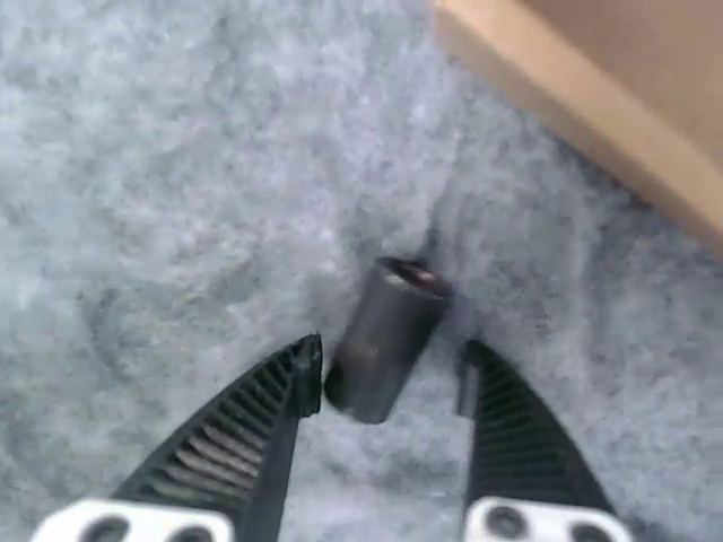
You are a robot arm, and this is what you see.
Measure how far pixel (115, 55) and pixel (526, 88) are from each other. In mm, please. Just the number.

106

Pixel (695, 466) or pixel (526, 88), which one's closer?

pixel (526, 88)

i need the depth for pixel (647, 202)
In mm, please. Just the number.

130

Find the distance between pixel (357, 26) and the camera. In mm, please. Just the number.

129

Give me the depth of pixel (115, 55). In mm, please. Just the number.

134

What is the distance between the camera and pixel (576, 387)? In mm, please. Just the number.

143

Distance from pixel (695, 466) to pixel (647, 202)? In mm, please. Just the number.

77

